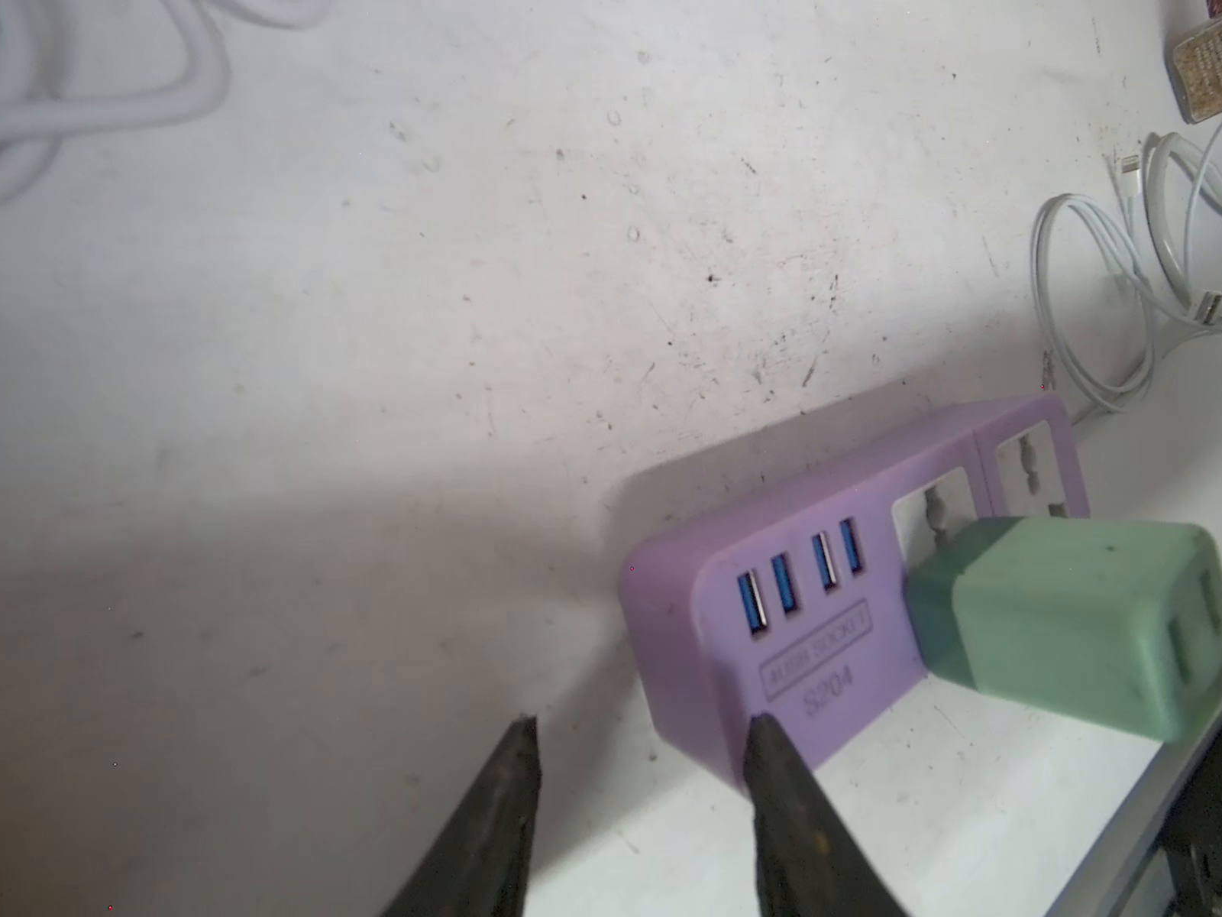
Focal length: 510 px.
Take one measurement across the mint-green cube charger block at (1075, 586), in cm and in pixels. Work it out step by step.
Real size ≈ 4.1 cm
Edge pixels: (1043, 708), (1094, 519)
Size in pixels = √((1094 - 1043)² + (708 - 519)²) = 196 px
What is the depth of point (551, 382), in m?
0.119
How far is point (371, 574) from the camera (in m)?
0.099
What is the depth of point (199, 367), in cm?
8.9
